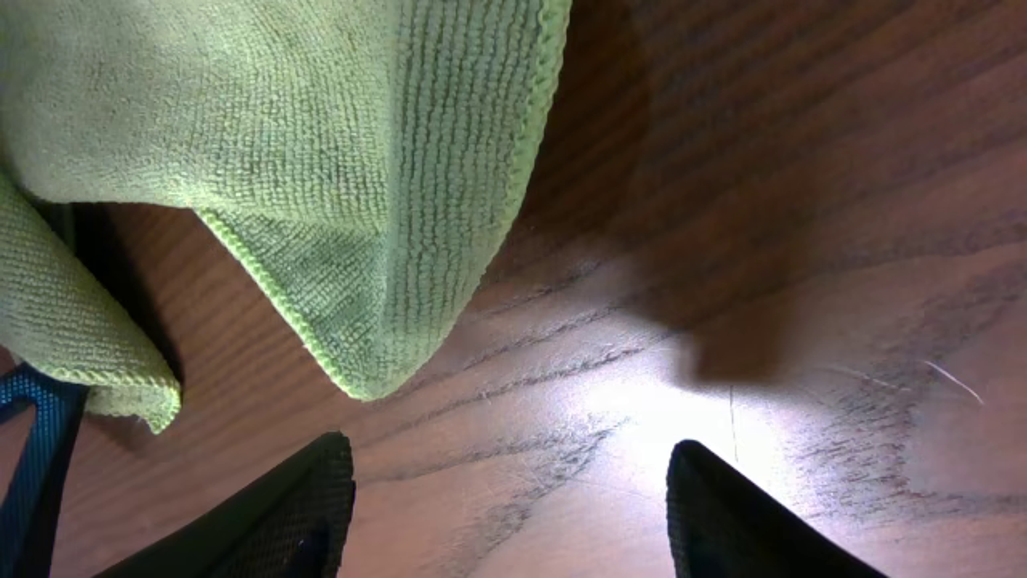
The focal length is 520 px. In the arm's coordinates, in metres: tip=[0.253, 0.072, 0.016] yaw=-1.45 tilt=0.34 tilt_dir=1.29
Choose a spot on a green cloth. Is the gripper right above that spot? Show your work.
Green cloth: at (329, 121)
Spot straight below the gripper: (548, 401)
Offset right in the image ≈ -0.046 m
Offset up in the image ≈ 0.063 m
Image right, in the arm's axes = (cos(yaw), sin(yaw)) = (cos(-1.45), sin(-1.45)) = (0.121, -0.993)
Image up, in the arm's axes = (-sin(yaw), cos(yaw)) = (0.993, 0.121)
Move = offset right × image right + offset up × image up = -0.046 × (0.121, -0.993) + 0.063 × (0.993, 0.121) = (0.057, 0.053) m
New position = tip + move = (0.253, 0.072) + (0.057, 0.053) = (0.310, 0.125) m
Distance to move = √(0.057² + 0.053²) = 0.078 m
Lined up (within 0.02 m)? 0.078 ≥ 0.02, so no
